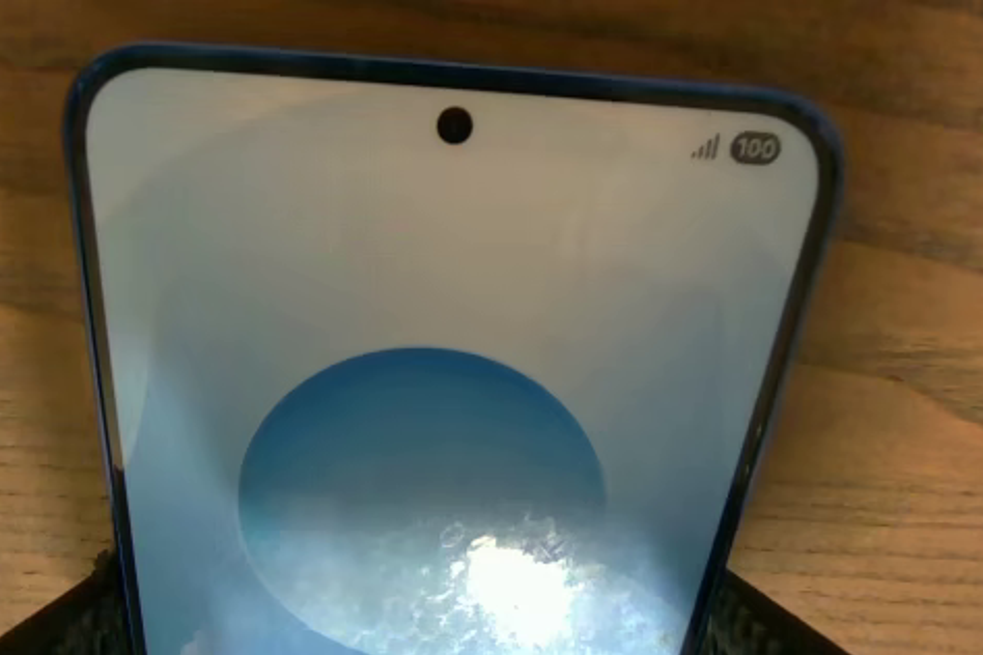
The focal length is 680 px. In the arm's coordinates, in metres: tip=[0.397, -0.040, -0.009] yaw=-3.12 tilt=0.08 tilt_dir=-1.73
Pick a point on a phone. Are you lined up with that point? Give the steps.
Phone: at (446, 268)
Spot straight below the gripper: (411, 612)
Offset right in the picture ≈ 0.003 m
Offset up in the picture ≈ 0.051 m
Picture right, in the arm's axes = (cos(yaw), sin(yaw)) = (cos(-3.12), sin(-3.12)) = (-1.000, -0.022)
Picture up, in the arm's axes = (-sin(yaw), cos(yaw)) = (0.022, -1.000)
Move = offset right × picture right + offset up × picture up = 0.003 × (-1.000, -0.022) + 0.051 × (0.022, -1.000) = (-0.002, -0.051) m
Goal = tip + move = (0.397, -0.040) + (-0.002, -0.051) = (0.395, -0.091) m
Length of the move = √((-0.002)² + (-0.051)²) = 0.051 m
Lined up (within 0.02 m)? 0.051 ≥ 0.02, so no
